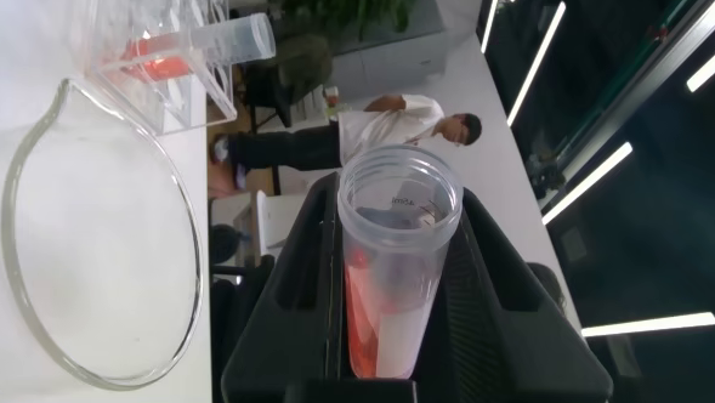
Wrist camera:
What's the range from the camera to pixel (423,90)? 357.9 cm.
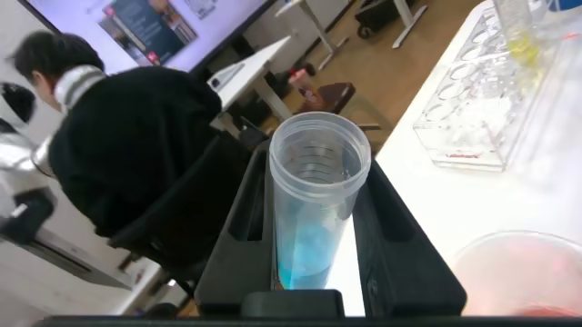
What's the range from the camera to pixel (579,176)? 26.7 cm.
